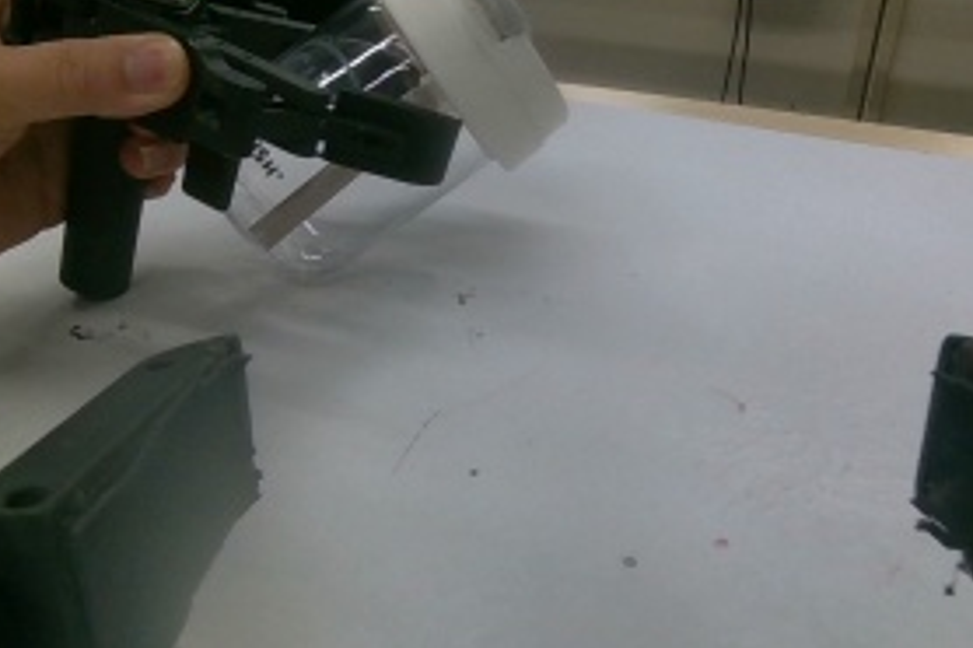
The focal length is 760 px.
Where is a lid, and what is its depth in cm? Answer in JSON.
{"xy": [453, 12], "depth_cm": 23.3}
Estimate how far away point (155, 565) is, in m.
0.071
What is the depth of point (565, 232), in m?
0.309
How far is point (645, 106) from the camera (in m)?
0.521
